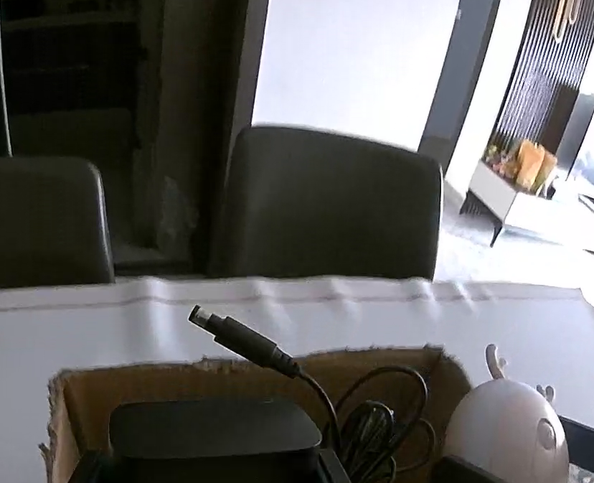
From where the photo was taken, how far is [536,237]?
8.808 feet

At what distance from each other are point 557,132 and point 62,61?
3.36m

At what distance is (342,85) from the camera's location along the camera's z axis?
52.00 inches

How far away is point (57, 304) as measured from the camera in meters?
0.42

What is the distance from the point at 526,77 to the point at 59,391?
2.93 m

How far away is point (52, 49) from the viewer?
2457mm

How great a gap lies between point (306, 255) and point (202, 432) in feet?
2.07

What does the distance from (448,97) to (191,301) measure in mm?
3365

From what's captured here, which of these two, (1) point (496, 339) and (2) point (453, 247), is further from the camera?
(2) point (453, 247)

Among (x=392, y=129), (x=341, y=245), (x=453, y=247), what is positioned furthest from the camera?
(x=453, y=247)

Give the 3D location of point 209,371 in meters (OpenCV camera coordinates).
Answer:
(-0.044, 0.066, 0.215)

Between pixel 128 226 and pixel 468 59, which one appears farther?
pixel 468 59

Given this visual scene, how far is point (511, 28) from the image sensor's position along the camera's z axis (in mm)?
2276

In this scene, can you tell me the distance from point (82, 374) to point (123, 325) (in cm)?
24.4

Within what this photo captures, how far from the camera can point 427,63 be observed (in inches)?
53.06

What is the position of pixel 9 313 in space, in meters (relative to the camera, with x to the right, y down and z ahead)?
(-0.304, 0.065, 0.394)

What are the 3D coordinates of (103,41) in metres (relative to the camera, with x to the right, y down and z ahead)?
(-1.186, -1.420, 2.570)

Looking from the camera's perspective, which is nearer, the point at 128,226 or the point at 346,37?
the point at 346,37

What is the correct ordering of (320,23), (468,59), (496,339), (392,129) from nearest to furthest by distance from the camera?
(496,339)
(320,23)
(392,129)
(468,59)

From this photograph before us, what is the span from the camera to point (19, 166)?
0.44 meters

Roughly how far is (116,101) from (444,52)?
7.534 feet

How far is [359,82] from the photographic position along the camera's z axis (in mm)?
1331

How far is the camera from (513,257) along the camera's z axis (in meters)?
2.49
